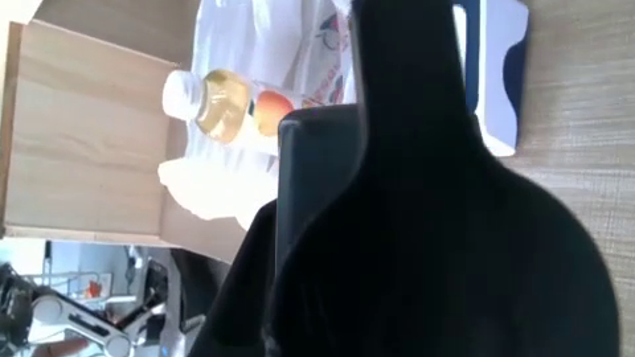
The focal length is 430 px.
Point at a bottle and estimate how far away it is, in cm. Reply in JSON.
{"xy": [236, 106], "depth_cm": 38.1}
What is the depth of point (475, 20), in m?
0.29
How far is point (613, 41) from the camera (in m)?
0.28
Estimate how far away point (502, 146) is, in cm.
31.5
